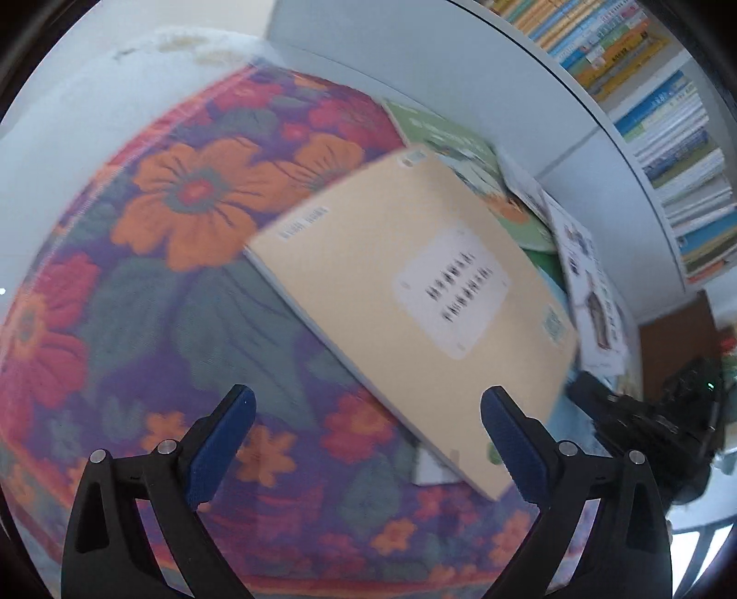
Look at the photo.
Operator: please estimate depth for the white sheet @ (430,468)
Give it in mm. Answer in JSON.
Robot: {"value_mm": 147}
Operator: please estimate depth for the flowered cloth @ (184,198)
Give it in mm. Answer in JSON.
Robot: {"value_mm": 140}
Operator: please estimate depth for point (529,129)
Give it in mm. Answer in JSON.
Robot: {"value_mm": 294}
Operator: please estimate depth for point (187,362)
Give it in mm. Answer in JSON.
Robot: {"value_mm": 116}
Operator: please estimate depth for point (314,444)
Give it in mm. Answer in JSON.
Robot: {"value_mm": 128}
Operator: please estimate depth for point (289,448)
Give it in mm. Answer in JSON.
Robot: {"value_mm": 122}
